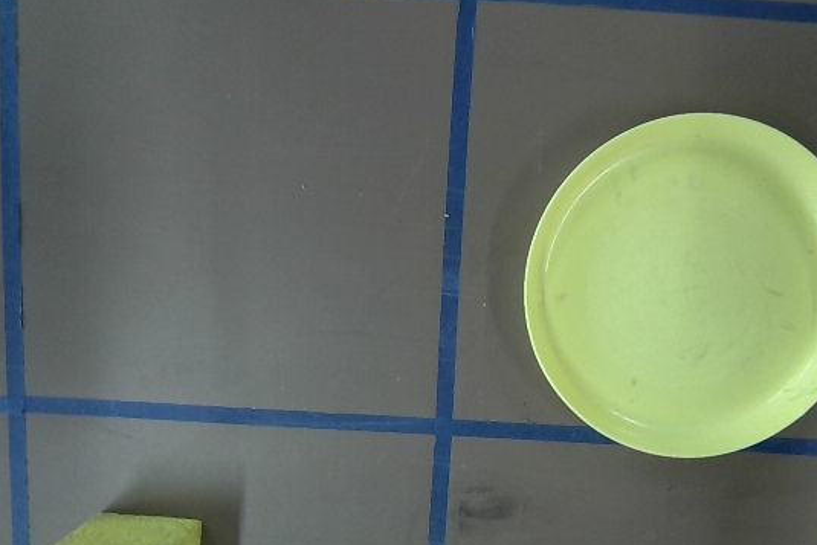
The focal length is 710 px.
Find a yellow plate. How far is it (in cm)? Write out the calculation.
Location: (695, 280)
Edge pixels: (694, 113), (694, 455)
Size in the image = 455 - 113 = 342 px
Actual size ≈ 18.6 cm
Distance from the camera = focal length × actual size / size in the image = 710 × 18.6 / 342 = 38.6 cm
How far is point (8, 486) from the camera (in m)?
0.412
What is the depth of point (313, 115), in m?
0.381
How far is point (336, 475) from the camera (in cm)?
41.3
